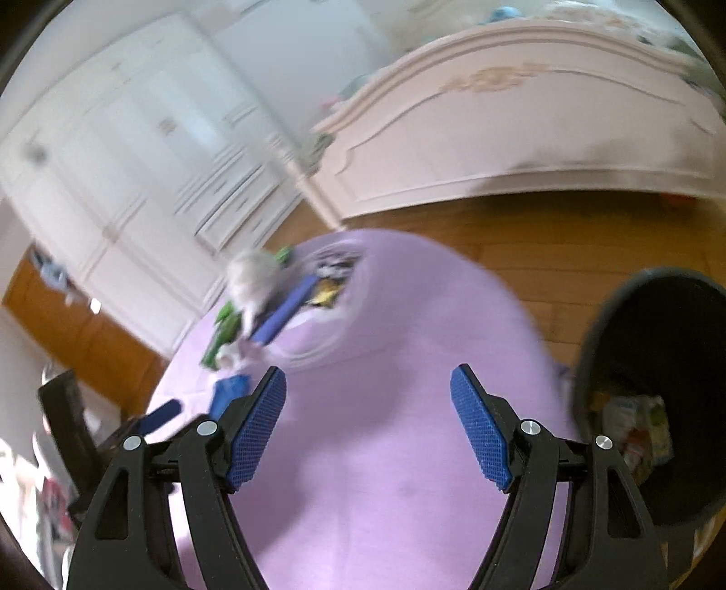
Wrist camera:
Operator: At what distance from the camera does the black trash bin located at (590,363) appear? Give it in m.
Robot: I'd say 0.190 m.
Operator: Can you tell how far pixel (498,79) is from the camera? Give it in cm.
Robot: Maybe 52.5 cm.
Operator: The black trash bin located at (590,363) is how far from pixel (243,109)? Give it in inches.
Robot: Around 111.2 in, point to point.
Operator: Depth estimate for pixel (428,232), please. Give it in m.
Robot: Approximately 1.185 m.
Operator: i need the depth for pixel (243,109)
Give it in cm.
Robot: I'd say 191.3 cm.
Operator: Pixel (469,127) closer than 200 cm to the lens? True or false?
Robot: true
